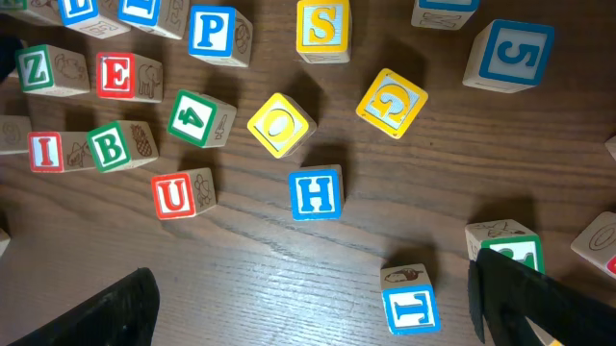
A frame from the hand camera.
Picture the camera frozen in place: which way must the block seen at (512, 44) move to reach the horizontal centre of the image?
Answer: Left
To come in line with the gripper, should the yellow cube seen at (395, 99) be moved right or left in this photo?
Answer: Left
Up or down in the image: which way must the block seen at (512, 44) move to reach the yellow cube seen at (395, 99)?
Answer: Down
